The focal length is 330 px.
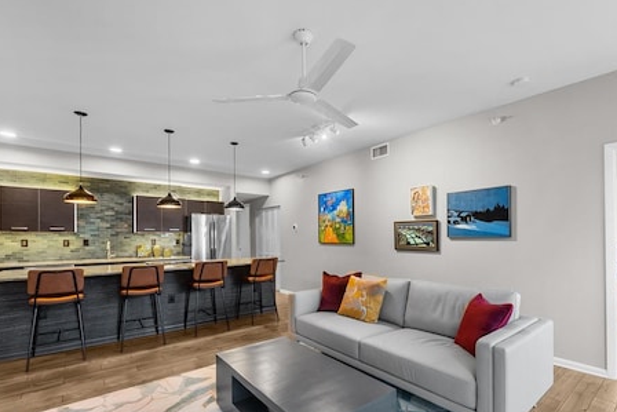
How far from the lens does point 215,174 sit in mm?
7335

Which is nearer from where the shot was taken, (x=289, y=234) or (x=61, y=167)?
(x=61, y=167)

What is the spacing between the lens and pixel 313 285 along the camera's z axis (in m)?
6.47

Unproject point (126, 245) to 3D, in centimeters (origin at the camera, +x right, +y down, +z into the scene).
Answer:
(-364, 85, 664)

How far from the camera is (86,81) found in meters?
3.28

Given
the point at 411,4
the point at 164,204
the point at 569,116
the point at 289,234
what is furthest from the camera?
the point at 289,234

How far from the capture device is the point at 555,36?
98.0 inches

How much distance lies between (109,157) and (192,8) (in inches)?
187

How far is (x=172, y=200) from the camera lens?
16.9ft

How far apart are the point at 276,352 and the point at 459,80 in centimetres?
299

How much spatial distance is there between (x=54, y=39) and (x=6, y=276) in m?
2.78

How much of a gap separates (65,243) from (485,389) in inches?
272

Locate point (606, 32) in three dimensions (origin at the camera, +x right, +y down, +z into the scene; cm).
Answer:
(221, -126, 243)

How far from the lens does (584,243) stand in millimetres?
3006

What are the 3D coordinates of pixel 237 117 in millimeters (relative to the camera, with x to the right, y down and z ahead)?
(-863, -1058, 4180)

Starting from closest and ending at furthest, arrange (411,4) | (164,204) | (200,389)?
(411,4) < (200,389) < (164,204)

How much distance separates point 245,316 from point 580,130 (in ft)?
16.3

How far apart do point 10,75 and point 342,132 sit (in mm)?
3533

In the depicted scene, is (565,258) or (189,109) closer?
(565,258)

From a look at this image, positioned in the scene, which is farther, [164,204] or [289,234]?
[289,234]

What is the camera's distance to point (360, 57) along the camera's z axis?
110 inches

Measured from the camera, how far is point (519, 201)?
349cm

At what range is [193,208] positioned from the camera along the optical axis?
7.20 m
